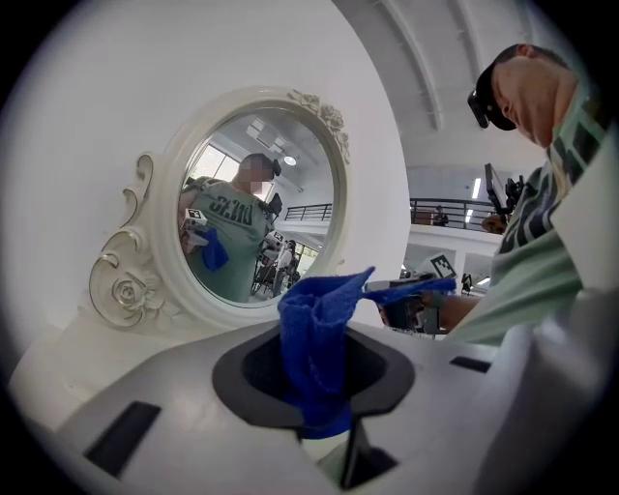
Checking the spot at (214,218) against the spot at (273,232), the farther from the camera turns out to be the spot at (273,232).
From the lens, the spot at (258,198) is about 32.3 cm away.
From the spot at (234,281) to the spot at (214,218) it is 14.6 cm.
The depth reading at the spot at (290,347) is 8.0 cm.
